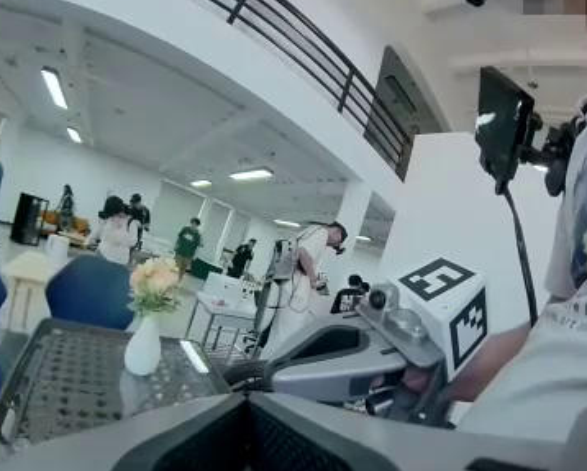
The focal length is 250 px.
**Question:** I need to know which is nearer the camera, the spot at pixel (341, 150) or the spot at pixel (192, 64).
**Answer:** The spot at pixel (192, 64)

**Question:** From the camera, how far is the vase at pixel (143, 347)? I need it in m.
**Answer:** ~0.57 meters

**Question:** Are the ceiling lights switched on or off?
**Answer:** The ceiling lights are switched on.

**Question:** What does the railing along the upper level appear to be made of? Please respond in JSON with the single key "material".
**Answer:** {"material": "metal"}

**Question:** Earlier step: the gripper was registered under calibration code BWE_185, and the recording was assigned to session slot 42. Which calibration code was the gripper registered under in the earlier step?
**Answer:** BWE_185

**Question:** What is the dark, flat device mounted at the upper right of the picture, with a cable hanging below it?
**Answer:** A screen or monitor

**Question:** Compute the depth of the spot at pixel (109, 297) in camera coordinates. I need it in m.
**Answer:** ~0.96 meters

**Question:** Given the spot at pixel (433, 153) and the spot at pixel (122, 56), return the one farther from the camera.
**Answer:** The spot at pixel (433, 153)

